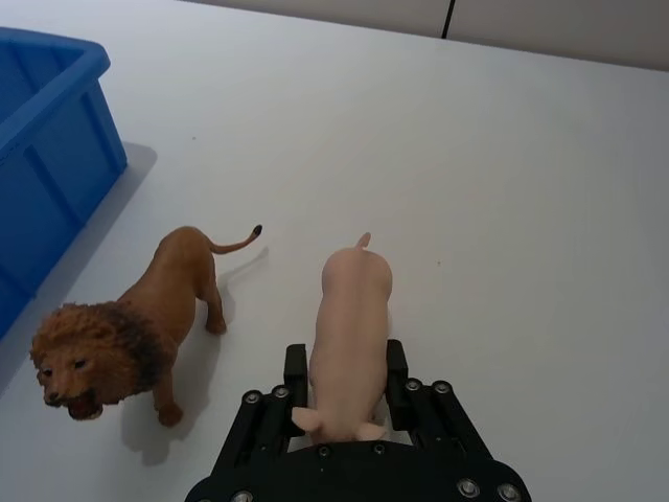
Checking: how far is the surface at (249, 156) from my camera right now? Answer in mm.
277 mm.
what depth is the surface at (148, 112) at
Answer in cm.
30.3 cm.
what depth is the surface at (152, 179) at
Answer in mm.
257 mm.
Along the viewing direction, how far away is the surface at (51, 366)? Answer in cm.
11.2 cm.
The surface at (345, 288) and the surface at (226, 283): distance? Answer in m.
0.076 m.
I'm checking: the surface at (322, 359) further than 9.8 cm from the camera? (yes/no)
Yes.
